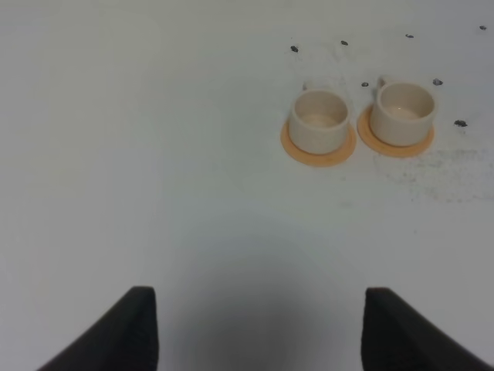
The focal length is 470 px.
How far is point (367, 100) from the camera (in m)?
0.494
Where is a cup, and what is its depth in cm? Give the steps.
Pixel: (405, 107)
Opposite edges: (394, 145), (411, 83)
Apparent size = sqrt((411 - 394)^2 + (145 - 83)^2) = 64 px
Actual size ≈ 6.3 cm
Distance = focal length * actual size / apparent size = 470 * 6.3 / 64 = 46.3 cm
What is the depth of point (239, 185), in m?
0.427
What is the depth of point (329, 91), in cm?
44.4
